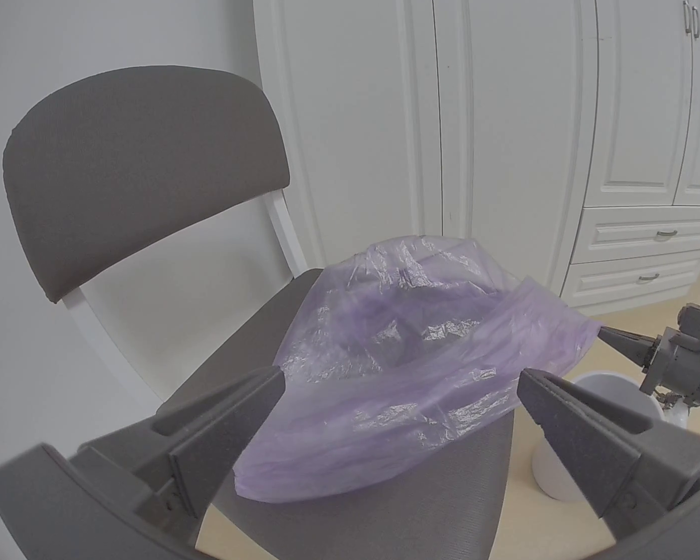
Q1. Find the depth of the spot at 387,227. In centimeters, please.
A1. 65.0 centimeters.

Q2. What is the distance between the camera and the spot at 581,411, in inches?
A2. It's 2.0 inches away.

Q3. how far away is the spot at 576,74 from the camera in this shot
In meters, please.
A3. It's about 0.328 meters away.

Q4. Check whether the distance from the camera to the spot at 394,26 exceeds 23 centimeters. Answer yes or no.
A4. yes

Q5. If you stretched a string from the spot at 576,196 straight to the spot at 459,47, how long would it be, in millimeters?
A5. Roughly 480 millimeters.

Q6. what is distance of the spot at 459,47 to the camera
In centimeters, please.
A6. About 37.4 centimeters from the camera.

